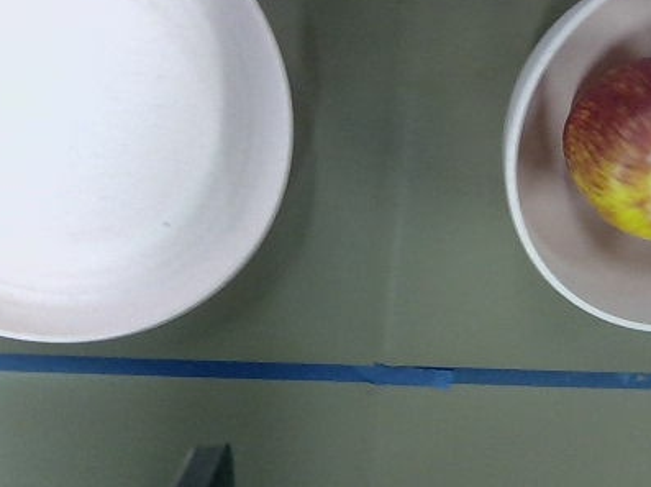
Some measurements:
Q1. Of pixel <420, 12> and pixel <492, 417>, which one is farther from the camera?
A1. pixel <492, 417>

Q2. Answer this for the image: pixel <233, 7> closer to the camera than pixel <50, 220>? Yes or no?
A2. yes

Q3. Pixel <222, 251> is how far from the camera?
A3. approx. 0.34 m

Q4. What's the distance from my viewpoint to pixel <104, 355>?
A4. approx. 0.38 m

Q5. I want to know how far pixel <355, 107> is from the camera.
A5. approx. 0.33 m

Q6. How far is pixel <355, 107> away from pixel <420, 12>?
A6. approx. 0.05 m

